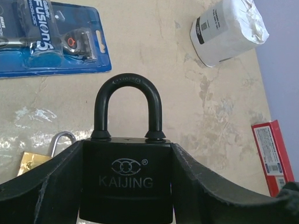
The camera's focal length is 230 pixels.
(1) Say the depth of the surface at column 214, row 211.
Solution: 64 millimetres
(2) Give me the depth of the surface at column 134, row 126.
Solution: 348 millimetres
(3) Which one is farther, camera-wise: the surface at column 105, row 101 or the surface at column 3, row 176?
Solution: the surface at column 3, row 176
(4) So how far is the surface at column 94, row 75 from the surface at column 134, row 126?
Solution: 97 millimetres
(5) The surface at column 3, row 176 to the surface at column 100, row 148, how far?
Solution: 168 millimetres
(6) how far away is the surface at column 210, row 38 from the surface at column 105, row 101
Solution: 376 millimetres
(7) More than 150 millimetres between the camera and the surface at column 94, row 75?
Solution: yes
